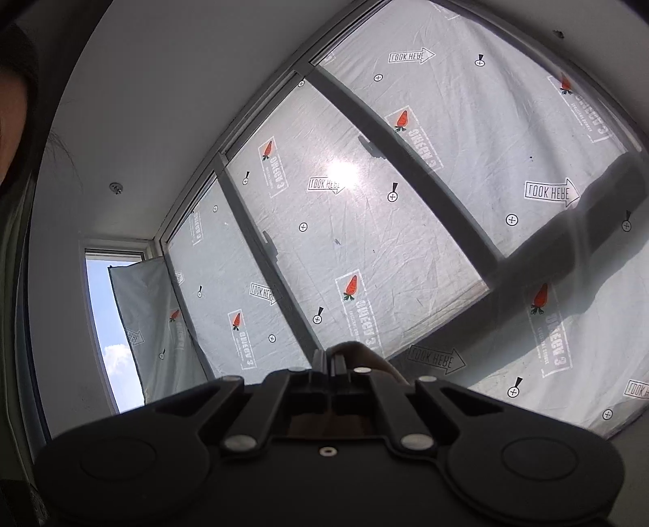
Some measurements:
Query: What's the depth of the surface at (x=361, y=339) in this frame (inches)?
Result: I'd say 32.1 inches.
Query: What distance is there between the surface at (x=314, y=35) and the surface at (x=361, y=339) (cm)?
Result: They're about 113.0 centimetres apart.
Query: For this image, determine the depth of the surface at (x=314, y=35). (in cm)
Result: It's roughly 88.5 centimetres from the lens.
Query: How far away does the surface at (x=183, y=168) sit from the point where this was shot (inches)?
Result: Somewhere near 46.4 inches.
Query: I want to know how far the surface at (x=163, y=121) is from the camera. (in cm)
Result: Around 90.2 centimetres.
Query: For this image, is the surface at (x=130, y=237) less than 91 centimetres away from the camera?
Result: No
